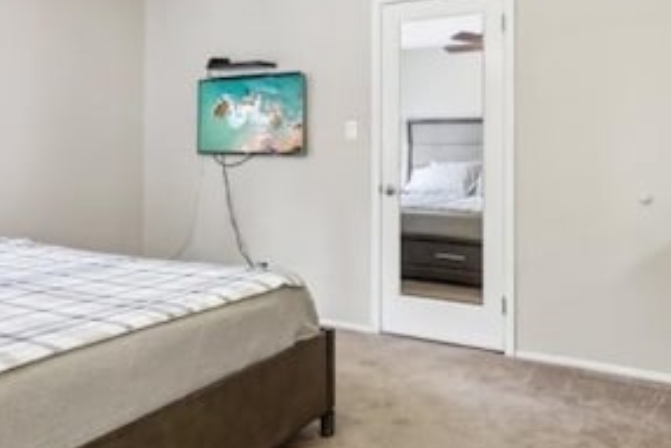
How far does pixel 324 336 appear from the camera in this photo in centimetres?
270

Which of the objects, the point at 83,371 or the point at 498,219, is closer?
the point at 83,371

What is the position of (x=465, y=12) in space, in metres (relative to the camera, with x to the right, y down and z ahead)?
(0.74, -1.21, 3.74)

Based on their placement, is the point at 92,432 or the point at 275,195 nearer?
the point at 92,432

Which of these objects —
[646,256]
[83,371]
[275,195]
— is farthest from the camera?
[275,195]

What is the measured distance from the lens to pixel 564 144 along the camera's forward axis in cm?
350

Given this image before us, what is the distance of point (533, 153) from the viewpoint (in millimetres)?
3582

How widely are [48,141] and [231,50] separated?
53.6 inches

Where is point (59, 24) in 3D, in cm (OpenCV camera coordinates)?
(-184, -134, 438)

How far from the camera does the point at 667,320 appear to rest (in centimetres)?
331

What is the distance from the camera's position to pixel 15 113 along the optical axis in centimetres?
414

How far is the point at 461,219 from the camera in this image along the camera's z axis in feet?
12.7

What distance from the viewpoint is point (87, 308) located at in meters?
2.10

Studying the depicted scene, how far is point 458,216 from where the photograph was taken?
12.8 ft

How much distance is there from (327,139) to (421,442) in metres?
2.15

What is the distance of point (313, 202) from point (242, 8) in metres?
1.45

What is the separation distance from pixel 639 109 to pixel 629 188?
0.40 meters

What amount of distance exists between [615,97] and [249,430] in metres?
2.41

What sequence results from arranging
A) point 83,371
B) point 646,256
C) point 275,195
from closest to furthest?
1. point 83,371
2. point 646,256
3. point 275,195

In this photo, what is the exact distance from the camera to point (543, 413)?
2963 mm

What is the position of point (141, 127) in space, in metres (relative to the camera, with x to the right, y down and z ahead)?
(-1.48, -0.75, 5.07)

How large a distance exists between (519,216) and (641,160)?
68 cm
